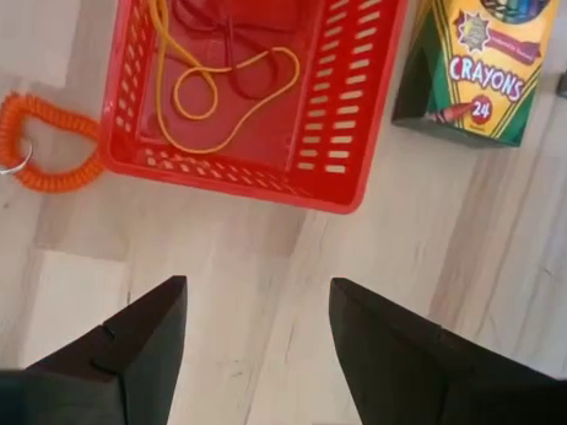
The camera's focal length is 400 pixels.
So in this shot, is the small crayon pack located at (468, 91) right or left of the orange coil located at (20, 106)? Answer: right
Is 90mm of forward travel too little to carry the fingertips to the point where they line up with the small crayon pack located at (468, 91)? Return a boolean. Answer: true
